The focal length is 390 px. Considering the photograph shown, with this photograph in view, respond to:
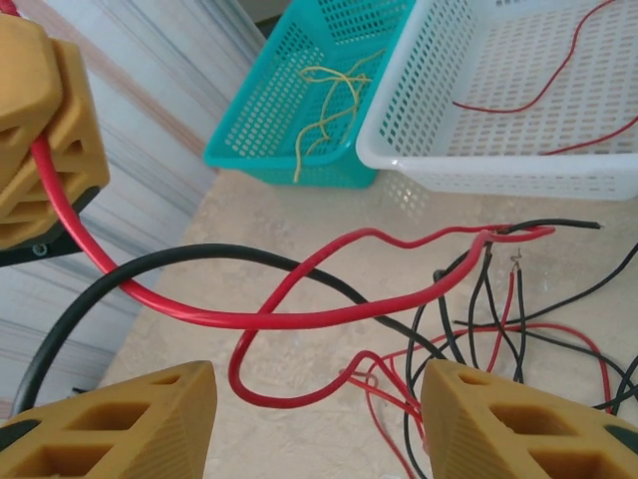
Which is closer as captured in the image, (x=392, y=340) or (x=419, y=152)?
(x=392, y=340)

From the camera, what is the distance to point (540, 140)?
1.301ft

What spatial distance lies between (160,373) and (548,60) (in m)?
0.51

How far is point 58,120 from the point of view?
78mm

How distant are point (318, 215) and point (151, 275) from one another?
380 mm

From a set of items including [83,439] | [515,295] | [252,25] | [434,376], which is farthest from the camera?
[252,25]

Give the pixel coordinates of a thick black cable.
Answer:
(200,251)

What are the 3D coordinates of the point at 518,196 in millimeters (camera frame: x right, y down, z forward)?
(201, -41, 389)

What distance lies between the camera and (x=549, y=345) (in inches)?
12.37

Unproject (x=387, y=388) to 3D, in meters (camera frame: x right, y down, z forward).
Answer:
(0.067, 0.143, 0.369)

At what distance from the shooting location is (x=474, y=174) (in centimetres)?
31.3

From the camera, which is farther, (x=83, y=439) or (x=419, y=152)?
(x=419, y=152)

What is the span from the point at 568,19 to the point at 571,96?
0.12 meters

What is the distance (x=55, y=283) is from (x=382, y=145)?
0.55m

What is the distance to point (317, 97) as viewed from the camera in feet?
2.15

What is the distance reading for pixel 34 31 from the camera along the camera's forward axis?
72 millimetres

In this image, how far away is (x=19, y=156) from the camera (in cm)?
7.9

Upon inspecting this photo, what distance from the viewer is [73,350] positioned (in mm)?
646
